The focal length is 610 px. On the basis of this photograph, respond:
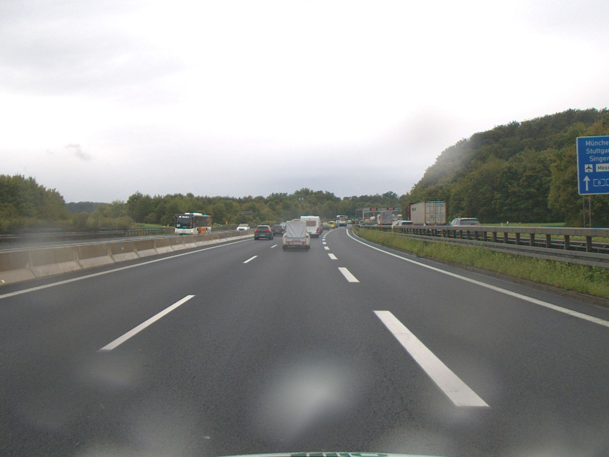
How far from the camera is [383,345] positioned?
8.01 m

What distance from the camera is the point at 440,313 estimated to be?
11.0 m

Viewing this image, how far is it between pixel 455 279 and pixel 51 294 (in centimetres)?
1107

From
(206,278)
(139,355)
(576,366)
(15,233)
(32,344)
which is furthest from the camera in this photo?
(15,233)

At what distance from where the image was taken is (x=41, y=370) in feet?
21.2

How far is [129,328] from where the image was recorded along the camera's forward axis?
368 inches

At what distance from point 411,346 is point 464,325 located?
7.02ft

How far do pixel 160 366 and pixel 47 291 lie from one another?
8.53m

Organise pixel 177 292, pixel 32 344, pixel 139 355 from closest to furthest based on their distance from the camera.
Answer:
pixel 139 355
pixel 32 344
pixel 177 292

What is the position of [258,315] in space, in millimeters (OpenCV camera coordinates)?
(-796, 1424, 10591)

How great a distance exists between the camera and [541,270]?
16.9 m

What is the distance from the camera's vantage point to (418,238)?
1463 inches

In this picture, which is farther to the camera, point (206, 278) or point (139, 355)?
point (206, 278)

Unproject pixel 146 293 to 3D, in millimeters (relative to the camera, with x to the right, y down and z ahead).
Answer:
(-3654, 1425, 14253)

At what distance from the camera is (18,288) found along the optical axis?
14.8 m

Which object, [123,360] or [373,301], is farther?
[373,301]

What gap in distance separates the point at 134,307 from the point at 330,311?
3708 millimetres

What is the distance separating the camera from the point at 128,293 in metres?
13.9

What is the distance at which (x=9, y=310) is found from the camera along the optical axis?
11.1m

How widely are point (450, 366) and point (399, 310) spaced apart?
466 cm

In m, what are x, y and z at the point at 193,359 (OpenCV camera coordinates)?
(-1.28, 1.44, 7.12)

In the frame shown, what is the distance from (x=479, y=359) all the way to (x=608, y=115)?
71.4 metres

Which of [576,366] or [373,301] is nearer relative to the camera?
[576,366]
